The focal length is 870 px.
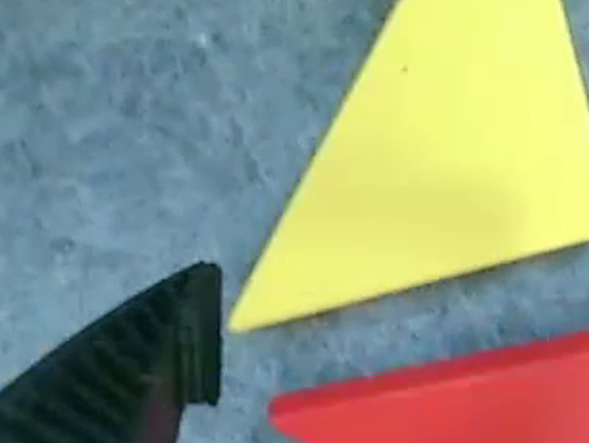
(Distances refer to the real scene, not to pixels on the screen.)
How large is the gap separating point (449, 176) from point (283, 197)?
2.9 cm

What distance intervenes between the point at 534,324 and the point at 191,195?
6.3cm

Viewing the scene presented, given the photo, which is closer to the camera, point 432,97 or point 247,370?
point 432,97

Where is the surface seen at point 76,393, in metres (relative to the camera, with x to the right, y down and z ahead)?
(-0.024, 0.019, 0.098)

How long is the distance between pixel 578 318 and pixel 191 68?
0.258ft

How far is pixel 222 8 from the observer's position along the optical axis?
14.4 centimetres

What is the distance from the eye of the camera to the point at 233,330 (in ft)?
0.529

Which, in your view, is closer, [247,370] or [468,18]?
[468,18]

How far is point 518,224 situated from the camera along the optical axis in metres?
0.145

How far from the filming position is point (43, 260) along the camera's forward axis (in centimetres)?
16.1

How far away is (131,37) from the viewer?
0.481 feet

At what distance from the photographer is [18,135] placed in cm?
15.4

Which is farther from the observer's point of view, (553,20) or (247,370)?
(247,370)

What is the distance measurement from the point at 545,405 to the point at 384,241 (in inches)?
1.48

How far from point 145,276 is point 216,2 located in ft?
0.169

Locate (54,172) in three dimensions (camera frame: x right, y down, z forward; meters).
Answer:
(-0.043, -0.009, 0.156)

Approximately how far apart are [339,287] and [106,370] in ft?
0.189

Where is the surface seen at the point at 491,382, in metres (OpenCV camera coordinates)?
(0.033, 0.026, 0.149)

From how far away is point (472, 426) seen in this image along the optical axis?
5.99 inches

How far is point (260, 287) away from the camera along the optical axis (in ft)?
0.503

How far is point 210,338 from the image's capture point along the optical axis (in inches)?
4.59
